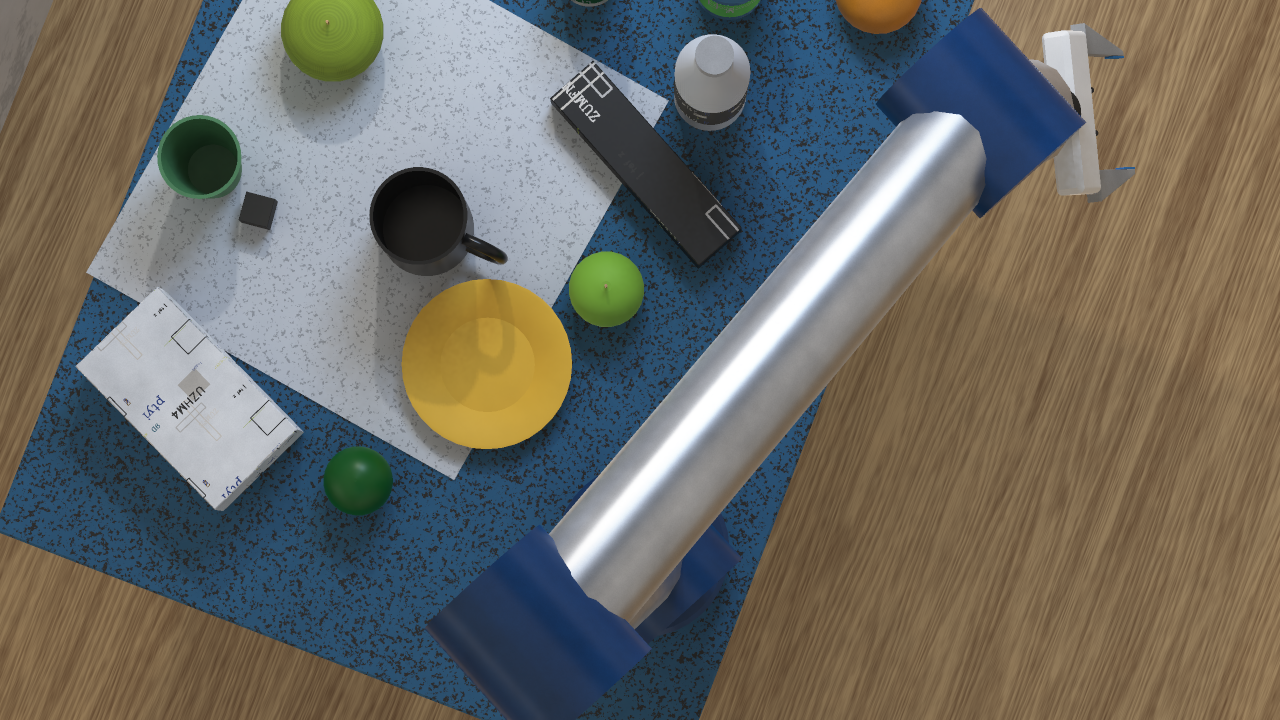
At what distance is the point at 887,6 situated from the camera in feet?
9.654

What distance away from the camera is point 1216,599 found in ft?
12.238

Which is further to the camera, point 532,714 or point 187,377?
point 187,377

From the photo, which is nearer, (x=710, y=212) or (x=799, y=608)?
(x=710, y=212)

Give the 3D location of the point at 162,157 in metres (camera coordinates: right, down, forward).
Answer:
(-0.385, -0.163, 2.910)

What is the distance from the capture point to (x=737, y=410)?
2562 millimetres

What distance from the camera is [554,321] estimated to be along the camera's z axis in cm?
297.4

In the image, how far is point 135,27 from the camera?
3770mm

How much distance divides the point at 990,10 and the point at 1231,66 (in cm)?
25.8

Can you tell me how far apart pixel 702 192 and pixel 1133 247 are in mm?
917

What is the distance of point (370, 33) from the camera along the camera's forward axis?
2941mm

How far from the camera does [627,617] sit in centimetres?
252.5

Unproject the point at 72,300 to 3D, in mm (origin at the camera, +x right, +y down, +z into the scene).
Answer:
(-590, -62, 3753)

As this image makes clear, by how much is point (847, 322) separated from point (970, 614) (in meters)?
1.174

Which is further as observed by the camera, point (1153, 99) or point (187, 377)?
point (1153, 99)

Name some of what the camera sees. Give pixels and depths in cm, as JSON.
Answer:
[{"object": "box", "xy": [189, 399], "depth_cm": 292.8}, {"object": "bottle", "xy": [711, 82], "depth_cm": 281.4}]

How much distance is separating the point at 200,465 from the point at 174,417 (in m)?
0.044

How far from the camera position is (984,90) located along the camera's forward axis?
2670 mm
